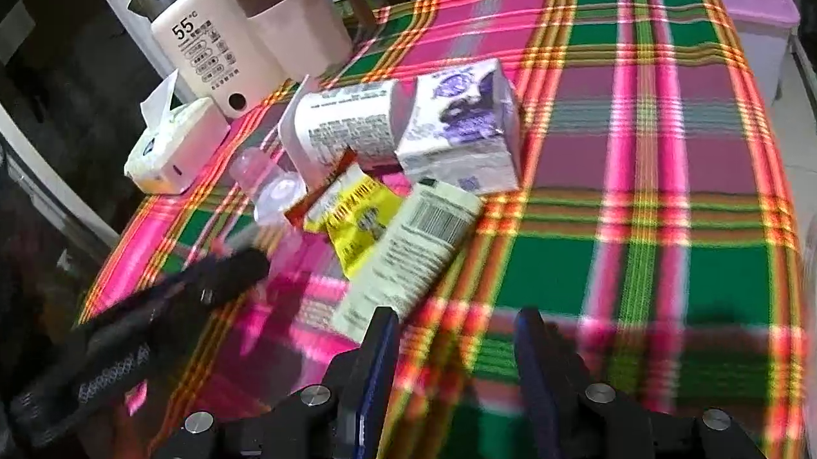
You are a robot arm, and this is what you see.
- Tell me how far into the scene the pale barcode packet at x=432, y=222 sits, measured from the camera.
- 0.173 m
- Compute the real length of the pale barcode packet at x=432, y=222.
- 0.080 m
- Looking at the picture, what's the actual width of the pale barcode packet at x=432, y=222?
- 0.030 m
